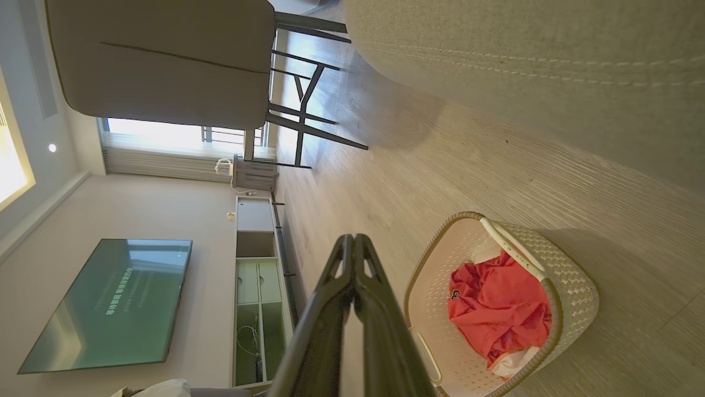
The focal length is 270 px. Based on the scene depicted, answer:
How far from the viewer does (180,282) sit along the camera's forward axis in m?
2.112

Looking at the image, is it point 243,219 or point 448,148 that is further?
point 243,219

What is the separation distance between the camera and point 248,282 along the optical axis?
1957 millimetres

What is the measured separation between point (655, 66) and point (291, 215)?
2611 millimetres

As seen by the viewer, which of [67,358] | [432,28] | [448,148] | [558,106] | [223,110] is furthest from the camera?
[67,358]

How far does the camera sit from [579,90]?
0.151 metres

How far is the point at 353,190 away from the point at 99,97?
90.2 cm

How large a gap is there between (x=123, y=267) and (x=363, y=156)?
222.6 centimetres

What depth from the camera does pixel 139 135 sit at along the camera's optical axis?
10.348 ft

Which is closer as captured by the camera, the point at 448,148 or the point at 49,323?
the point at 448,148

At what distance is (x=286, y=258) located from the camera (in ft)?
8.725

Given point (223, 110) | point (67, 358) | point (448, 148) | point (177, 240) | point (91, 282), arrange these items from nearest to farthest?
point (448, 148)
point (223, 110)
point (67, 358)
point (91, 282)
point (177, 240)

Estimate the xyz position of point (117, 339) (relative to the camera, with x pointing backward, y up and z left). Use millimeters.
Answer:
(-1668, -914, 1487)

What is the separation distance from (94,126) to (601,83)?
13.466 feet

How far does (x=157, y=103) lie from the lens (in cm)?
78.4

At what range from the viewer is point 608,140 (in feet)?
0.543

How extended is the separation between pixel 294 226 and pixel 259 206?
1.747 feet

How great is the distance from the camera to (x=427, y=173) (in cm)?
76.1

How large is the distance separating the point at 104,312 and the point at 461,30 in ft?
8.367

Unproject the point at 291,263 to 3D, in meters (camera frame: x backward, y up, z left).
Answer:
(-2.430, -0.604, 0.537)

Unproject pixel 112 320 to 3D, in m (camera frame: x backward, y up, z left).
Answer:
(-1.759, -0.836, 1.598)

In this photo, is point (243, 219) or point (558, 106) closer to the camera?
point (558, 106)

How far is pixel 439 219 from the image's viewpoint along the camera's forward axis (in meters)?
0.703
